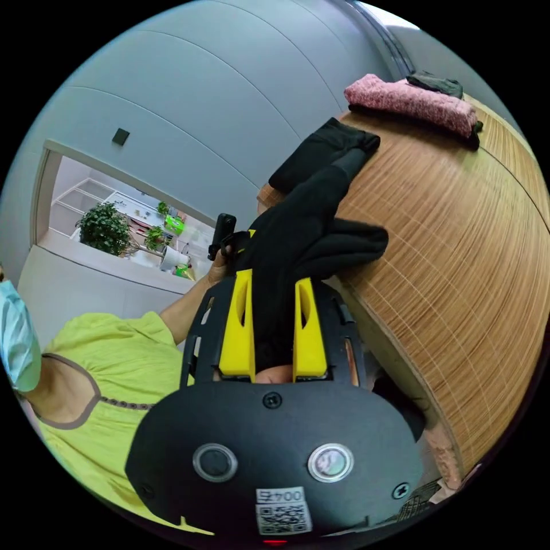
Q1. Distance of the point at 364,278 relative to the point at 408,272?
A. 4 in
B. 1 in
C. 7 in
D. 2 in
A1. A.

Q2. Is the point at 350,200 nearer to the camera than the point at 239,188, or the other way round?
A. the point at 239,188
B. the point at 350,200
A2. B.

Q3. Quick one: depth of the point at 364,278?
A. 24 in
B. 12 in
A3. B.

